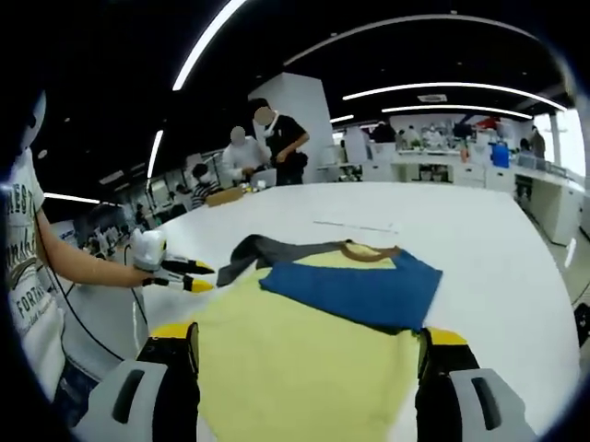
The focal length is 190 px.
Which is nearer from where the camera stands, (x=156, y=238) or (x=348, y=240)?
(x=156, y=238)

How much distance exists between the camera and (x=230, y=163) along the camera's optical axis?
183.5 centimetres

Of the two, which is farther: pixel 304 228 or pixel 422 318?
pixel 304 228

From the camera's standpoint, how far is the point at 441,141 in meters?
4.128

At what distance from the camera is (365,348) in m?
0.201

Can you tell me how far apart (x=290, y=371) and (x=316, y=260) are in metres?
0.249

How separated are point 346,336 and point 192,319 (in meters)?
0.276

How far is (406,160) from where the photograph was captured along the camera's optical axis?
2028 millimetres

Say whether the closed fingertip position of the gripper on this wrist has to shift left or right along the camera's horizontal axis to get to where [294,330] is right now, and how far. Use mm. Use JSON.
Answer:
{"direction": "left", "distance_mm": 27}

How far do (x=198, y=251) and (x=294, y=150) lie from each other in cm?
138.7

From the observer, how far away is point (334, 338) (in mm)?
228

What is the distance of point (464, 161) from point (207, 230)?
245.2 cm

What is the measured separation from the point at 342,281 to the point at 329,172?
283.8 centimetres

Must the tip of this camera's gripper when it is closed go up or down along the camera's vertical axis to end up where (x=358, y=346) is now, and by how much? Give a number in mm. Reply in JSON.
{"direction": "down", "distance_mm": 79}

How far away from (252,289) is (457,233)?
493 mm

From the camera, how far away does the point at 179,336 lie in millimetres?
69

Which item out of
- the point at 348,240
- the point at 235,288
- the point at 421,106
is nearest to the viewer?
the point at 235,288

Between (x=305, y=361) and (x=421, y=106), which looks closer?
(x=305, y=361)

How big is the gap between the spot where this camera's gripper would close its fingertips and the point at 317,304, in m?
0.167

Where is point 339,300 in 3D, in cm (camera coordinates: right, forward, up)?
(5.2, 28.2, -9.6)

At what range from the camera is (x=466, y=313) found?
0.627 feet

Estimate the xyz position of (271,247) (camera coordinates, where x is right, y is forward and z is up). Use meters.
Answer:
(-0.088, 0.502, -0.027)

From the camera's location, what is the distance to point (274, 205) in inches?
39.01

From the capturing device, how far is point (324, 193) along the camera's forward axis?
100.2 cm

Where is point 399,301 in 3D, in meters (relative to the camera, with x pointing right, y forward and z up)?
(0.134, 0.245, -0.092)

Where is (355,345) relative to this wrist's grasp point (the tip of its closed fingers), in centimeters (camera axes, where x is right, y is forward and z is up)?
(5.0, 8.2, -7.9)

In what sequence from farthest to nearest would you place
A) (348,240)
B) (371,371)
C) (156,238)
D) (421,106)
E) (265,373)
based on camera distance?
(421,106), (348,240), (156,238), (265,373), (371,371)
